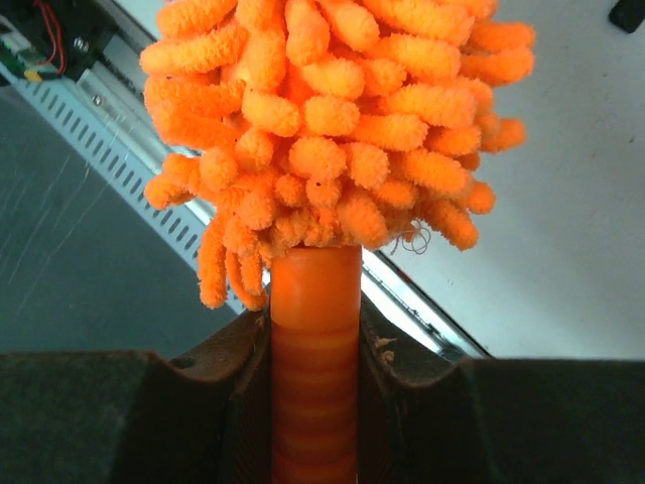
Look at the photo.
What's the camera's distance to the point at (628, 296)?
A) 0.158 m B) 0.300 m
B)
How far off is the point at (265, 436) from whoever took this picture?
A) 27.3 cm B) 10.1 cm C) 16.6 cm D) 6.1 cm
B)
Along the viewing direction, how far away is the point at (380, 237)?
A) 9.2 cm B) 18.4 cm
A)
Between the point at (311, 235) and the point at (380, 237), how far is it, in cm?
1.6 cm
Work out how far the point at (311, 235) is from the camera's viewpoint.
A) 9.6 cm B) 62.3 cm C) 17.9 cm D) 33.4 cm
A)
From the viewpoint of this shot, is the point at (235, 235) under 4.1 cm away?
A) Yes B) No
B)
